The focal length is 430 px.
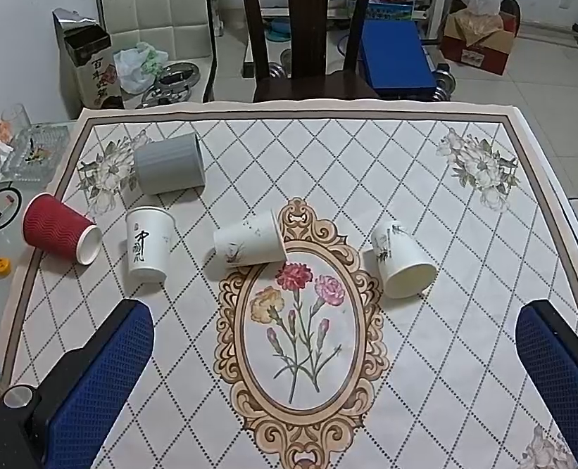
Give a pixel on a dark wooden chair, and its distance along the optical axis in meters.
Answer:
[309, 10], 1.220 meters

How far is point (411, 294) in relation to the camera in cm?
56.9

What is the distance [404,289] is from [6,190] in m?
0.725

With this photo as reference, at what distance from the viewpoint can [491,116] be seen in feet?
2.573

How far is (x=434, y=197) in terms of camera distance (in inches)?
26.46

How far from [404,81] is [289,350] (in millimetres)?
1445

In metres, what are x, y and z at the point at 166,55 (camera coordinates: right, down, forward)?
(-0.433, -0.599, 1.358)

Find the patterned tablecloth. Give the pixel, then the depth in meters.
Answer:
(408, 404), 0.489 meters

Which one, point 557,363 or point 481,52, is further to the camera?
point 481,52

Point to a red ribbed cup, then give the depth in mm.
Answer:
(58, 228), 568 mm

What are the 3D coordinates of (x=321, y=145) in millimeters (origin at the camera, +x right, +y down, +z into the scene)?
(56, -154, 743)

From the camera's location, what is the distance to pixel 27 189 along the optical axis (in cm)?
70.7

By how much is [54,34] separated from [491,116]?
1.193 metres

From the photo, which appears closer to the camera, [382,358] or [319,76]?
[382,358]

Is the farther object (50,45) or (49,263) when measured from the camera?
(50,45)

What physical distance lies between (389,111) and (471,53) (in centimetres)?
163.3

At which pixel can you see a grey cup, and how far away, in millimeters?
[171, 163], 632 millimeters

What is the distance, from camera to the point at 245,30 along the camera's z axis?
2.300 m

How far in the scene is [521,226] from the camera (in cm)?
63.0

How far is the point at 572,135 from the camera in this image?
178.8cm

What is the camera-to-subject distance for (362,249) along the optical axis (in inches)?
24.43
